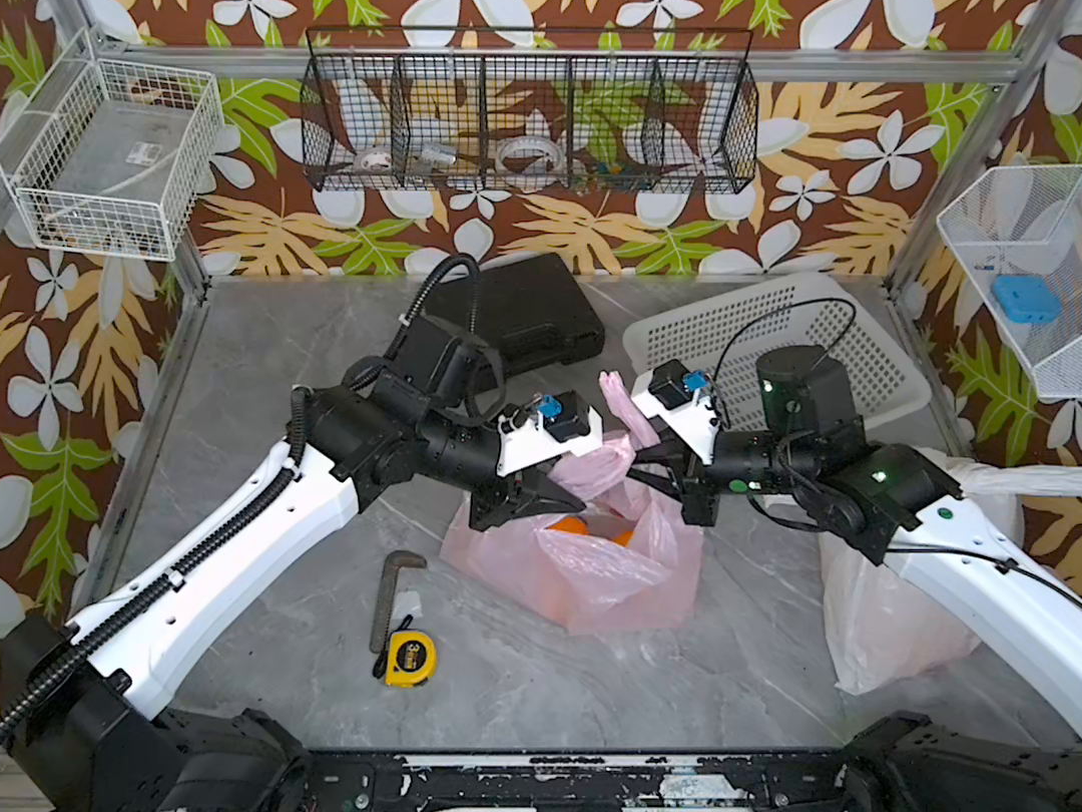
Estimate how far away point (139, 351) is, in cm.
109.9
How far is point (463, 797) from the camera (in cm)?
76.6
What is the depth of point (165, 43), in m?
0.95
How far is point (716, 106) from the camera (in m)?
0.98
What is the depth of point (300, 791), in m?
0.68
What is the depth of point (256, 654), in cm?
85.4
